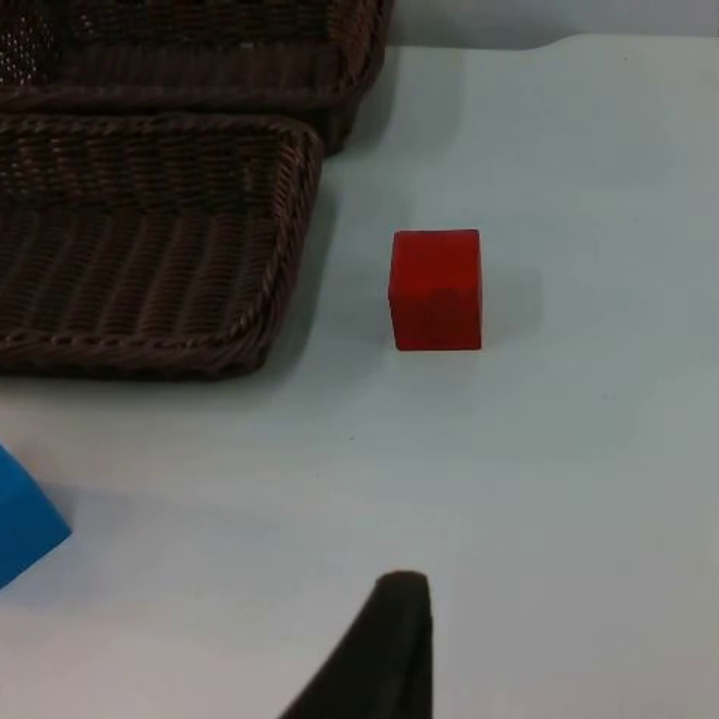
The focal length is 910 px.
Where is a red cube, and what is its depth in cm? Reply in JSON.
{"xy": [436, 265], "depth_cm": 49.3}
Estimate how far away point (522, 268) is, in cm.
56.0
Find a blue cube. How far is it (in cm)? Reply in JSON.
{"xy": [30, 528], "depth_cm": 42.9}
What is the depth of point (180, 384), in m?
0.511
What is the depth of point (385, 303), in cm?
54.6
